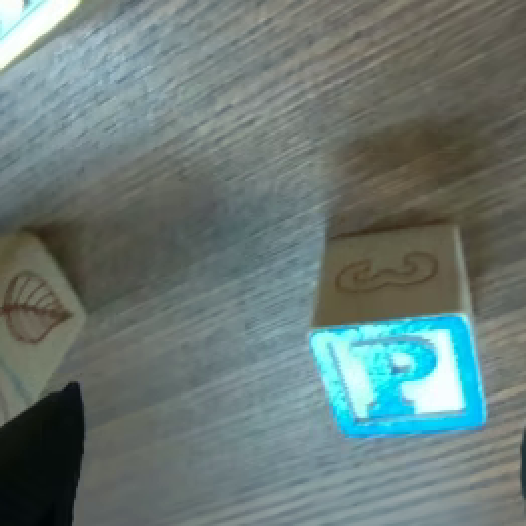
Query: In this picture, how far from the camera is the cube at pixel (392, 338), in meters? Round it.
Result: 0.12 m.
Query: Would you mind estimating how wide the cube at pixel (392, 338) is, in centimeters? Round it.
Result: Roughly 3 cm.
